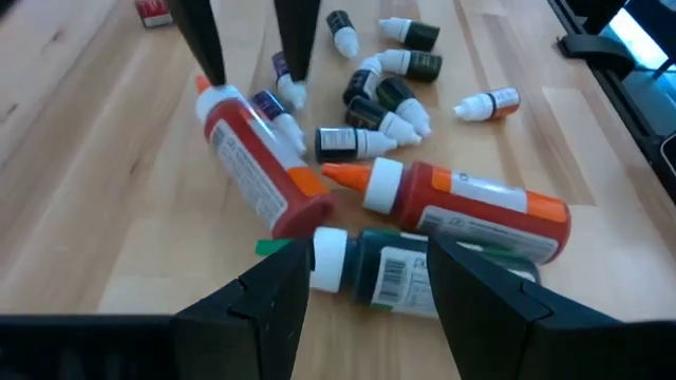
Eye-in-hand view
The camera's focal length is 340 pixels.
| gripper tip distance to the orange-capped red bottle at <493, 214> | 79 millimeters. |
